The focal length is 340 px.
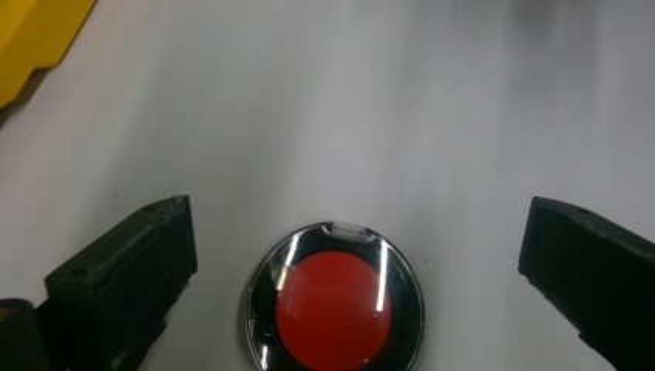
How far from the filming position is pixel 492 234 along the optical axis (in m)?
0.138

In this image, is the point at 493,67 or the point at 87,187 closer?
the point at 87,187

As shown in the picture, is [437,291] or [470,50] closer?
[437,291]

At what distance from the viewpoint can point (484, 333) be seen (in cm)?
12.6

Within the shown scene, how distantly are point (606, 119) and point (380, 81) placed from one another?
4.24 inches

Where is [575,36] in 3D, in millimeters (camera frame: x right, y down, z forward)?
(129, -78, 173)

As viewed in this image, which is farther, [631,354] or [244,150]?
[244,150]

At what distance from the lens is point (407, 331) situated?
0.387 ft

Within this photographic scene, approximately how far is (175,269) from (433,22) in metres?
0.168

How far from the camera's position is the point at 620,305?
0.212 ft

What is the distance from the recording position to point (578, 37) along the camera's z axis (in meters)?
0.172

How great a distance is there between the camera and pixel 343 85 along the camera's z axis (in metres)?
0.160

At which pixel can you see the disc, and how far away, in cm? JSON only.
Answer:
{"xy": [334, 303], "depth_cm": 12.0}

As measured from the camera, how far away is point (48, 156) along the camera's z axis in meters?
0.144

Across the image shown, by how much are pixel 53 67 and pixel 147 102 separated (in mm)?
52

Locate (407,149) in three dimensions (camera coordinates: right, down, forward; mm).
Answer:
(35, -16, 150)

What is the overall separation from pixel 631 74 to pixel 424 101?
106 mm

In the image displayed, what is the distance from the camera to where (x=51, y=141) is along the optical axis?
0.481 ft
